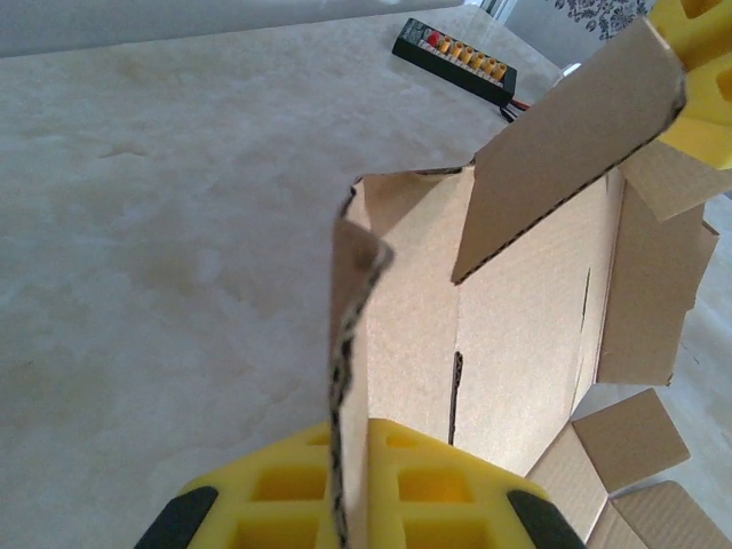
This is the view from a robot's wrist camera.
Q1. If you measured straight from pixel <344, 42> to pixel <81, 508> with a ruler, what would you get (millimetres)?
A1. Roughly 465 mm.

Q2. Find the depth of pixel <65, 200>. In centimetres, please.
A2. I'd say 26.3 cm.

